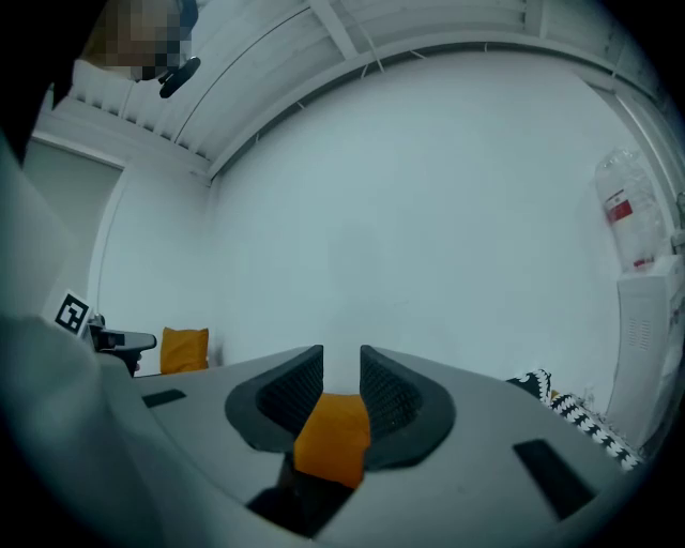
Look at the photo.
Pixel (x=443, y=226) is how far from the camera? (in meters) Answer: 0.450 metres
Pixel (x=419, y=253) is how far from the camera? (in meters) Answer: 0.479 metres
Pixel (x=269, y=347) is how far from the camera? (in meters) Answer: 0.712 metres
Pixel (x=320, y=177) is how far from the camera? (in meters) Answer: 0.644 metres
